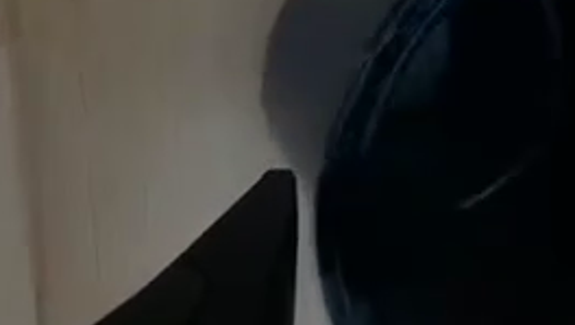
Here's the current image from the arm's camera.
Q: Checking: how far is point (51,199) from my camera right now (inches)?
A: Approximately 7.4 in
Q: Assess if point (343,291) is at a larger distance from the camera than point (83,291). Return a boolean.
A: False
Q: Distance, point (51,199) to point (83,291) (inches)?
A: Approximately 1.1 in
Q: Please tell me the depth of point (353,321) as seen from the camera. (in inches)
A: Approximately 3.9 in
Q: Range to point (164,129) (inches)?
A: Approximately 7.4 in
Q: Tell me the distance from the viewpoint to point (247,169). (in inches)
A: Approximately 7.7 in
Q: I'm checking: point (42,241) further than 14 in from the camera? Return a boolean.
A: False
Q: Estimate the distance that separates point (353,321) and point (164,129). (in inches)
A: Approximately 4.1 in
